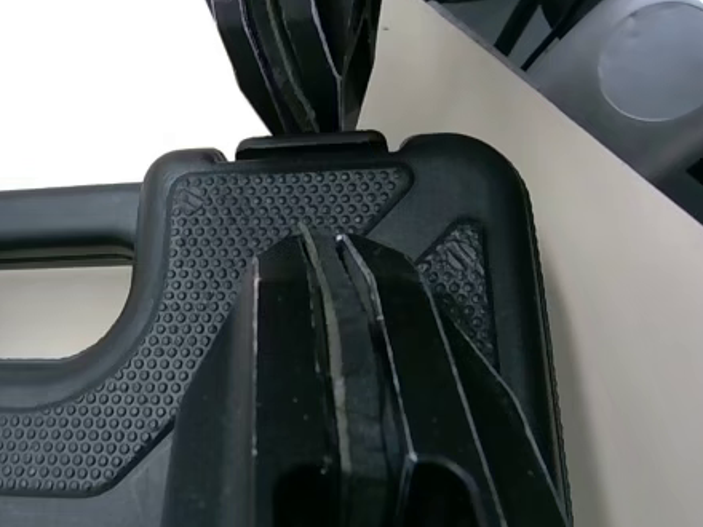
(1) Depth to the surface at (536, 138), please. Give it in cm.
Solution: 17.0 cm
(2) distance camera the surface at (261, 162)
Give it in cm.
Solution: 11.1 cm
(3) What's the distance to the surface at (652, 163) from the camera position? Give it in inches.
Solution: 12.6 in
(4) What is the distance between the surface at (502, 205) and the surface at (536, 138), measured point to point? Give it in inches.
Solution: 2.8 in
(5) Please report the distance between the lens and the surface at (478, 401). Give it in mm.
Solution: 63 mm
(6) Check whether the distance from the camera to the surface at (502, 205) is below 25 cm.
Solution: Yes
